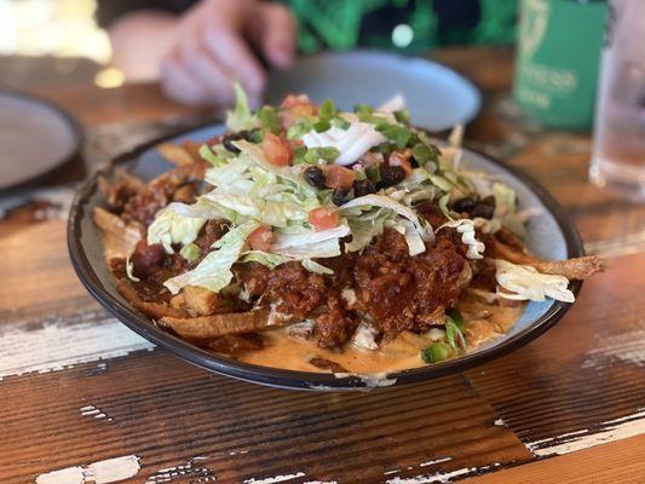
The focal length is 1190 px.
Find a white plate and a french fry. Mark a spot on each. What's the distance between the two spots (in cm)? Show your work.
White plate: at (380, 85), depth ~ 96.9 cm
French fry: at (548, 265), depth ~ 62.0 cm
Difference across the image ~ 15.6 cm
Depth difference = 96.9 - 62.0 = 34.9 cm
Total distance = sqrt(difference across the image**2 + depth difference**2) = sqrt(15.6**2 + 34.9**2) = 38.2 cm
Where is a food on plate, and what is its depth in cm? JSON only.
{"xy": [327, 241], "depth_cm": 60.2}
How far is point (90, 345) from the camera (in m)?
0.65
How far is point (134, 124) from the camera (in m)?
0.91
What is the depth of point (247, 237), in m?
0.61
